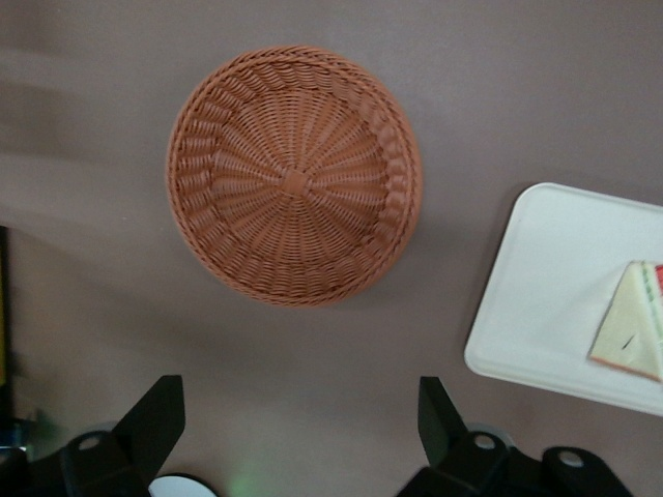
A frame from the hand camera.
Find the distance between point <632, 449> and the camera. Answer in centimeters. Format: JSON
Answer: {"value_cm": 56.8}
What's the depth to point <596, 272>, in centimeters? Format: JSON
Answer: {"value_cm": 50.1}
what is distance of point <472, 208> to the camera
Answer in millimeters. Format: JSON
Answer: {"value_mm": 495}
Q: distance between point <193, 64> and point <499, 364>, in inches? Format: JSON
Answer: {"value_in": 21.7}
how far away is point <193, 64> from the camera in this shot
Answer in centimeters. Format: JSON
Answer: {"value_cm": 47.8}
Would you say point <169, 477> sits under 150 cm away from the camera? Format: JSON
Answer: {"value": true}
